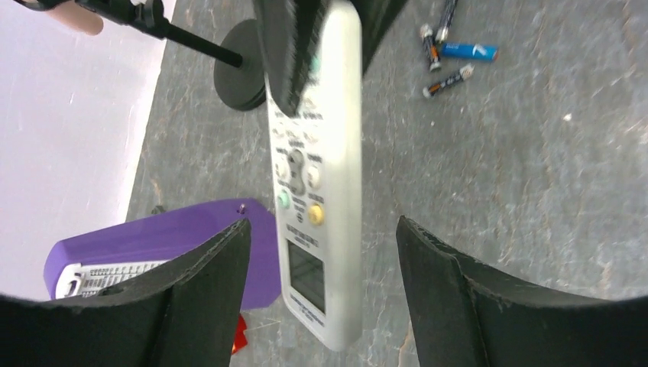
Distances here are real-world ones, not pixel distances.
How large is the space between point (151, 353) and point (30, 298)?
2.191 ft

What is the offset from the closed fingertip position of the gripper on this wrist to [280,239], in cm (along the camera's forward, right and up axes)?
(0.2, -2.0, -0.6)

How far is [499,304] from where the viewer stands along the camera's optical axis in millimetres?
63

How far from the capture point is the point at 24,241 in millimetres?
503

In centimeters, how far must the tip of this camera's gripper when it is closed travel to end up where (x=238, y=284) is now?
4.5

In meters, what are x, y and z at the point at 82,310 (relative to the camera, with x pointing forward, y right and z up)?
(0.046, -0.034, -0.018)

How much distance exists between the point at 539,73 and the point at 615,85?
46 mm

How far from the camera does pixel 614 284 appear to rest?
0.694 ft

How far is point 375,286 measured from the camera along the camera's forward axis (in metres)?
0.305

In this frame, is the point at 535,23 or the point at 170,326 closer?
the point at 170,326

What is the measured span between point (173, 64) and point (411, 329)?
0.519 metres

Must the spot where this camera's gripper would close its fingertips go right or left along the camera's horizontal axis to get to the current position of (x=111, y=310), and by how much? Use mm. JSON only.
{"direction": "left", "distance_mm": 32}

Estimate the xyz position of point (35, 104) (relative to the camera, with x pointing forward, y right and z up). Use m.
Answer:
(0.469, -0.423, 0.114)

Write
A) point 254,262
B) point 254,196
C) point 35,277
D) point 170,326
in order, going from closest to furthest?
point 170,326
point 254,262
point 254,196
point 35,277

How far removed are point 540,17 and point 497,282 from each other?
0.833 feet

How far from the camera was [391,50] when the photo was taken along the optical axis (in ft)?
1.030

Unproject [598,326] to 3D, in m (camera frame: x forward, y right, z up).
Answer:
(0.044, 0.037, -0.019)

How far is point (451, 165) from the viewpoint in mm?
275

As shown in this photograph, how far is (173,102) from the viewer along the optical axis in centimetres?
52.3

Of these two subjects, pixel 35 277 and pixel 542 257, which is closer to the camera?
pixel 542 257

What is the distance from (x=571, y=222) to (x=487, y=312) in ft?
0.686

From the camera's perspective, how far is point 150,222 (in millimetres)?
289

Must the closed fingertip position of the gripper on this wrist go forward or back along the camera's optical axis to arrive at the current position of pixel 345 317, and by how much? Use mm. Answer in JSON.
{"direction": "back", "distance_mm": 23}

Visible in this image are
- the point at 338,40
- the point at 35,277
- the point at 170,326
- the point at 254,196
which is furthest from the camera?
the point at 35,277

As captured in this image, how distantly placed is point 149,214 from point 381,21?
0.538 metres

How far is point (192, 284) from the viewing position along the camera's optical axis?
8.3 cm

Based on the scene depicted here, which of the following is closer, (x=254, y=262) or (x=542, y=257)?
(x=542, y=257)
